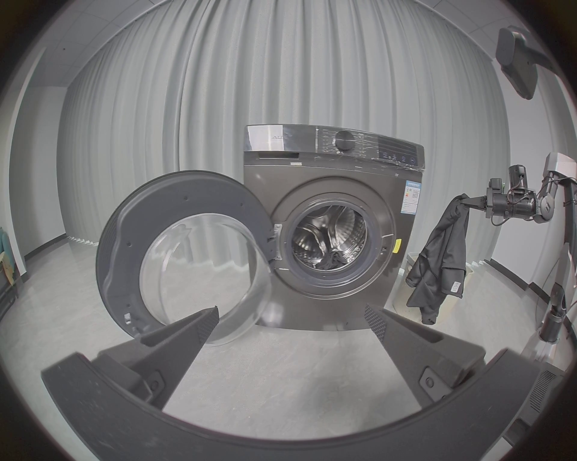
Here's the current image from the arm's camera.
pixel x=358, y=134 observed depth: 0.396 meters
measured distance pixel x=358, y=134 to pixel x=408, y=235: 0.396 meters
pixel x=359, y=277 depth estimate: 0.562 meters
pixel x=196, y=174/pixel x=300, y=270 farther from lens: pixel x=300, y=270
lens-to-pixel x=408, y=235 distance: 0.487 meters
